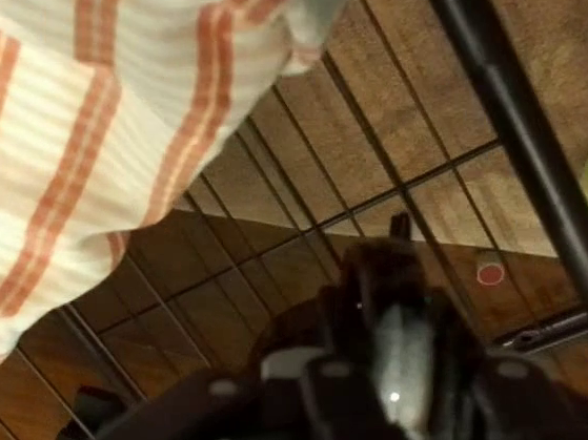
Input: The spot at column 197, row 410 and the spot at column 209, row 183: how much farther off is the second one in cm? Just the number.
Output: 46.9
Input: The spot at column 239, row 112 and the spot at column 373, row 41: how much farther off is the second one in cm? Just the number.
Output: 33.0
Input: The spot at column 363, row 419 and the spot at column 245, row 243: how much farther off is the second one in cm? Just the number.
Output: 49.5
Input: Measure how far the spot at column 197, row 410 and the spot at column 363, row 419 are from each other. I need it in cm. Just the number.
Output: 2.5
